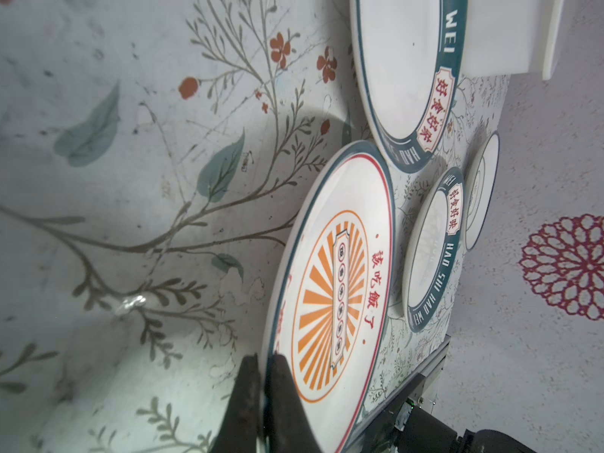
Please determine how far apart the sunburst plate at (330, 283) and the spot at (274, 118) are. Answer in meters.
Roughly 0.099 meters.
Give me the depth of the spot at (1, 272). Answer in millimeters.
Roughly 58 millimeters.
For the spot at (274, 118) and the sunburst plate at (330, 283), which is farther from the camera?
The sunburst plate at (330, 283).
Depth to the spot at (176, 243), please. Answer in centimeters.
Roughly 9.3 centimeters.
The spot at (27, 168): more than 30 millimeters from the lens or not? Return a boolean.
True
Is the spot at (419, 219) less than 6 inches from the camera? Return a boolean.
False
